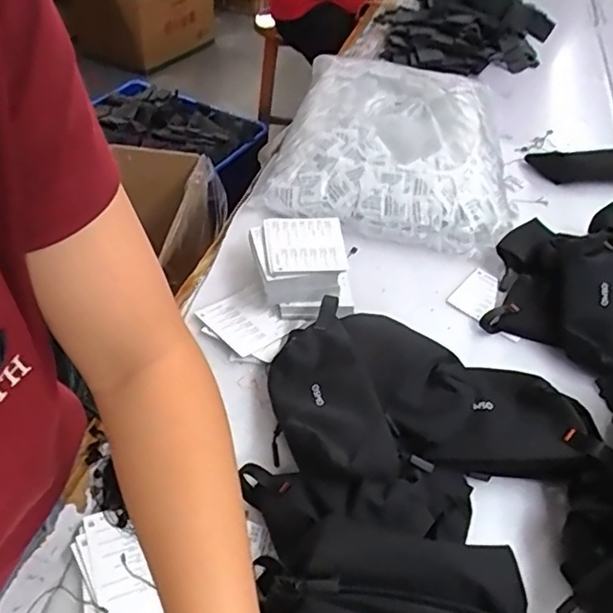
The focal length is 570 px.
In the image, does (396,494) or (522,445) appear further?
(522,445)

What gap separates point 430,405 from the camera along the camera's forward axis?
0.542 m

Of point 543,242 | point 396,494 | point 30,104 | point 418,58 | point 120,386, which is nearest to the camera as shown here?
point 30,104

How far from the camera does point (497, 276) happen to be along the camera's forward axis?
78.5 cm

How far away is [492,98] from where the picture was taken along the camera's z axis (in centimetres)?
110.7

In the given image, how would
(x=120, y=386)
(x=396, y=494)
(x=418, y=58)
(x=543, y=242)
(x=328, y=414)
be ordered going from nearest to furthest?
(x=120, y=386) < (x=396, y=494) < (x=328, y=414) < (x=543, y=242) < (x=418, y=58)

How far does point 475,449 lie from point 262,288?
0.317m

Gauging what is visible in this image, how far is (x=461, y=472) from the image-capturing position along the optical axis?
1.823 feet

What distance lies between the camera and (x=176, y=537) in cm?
30.9

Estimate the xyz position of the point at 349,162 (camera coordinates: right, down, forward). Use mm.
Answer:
(60, -204, 801)

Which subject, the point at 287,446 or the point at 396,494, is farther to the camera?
the point at 287,446

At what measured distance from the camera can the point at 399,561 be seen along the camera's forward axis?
416mm

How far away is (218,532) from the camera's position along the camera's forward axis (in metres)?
0.310

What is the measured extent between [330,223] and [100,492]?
411 millimetres

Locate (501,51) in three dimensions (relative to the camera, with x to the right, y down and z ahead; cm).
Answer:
(47.3, -62.1, 137.7)

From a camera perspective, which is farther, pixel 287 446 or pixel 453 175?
pixel 453 175

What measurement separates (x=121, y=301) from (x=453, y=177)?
24.64 inches

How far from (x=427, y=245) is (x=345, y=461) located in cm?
40.1

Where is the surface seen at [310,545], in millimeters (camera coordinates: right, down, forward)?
(3, 183, 435)

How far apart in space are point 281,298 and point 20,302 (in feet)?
1.386

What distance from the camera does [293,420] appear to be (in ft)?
1.750

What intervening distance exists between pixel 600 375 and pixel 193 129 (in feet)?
5.109

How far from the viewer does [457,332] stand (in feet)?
2.332
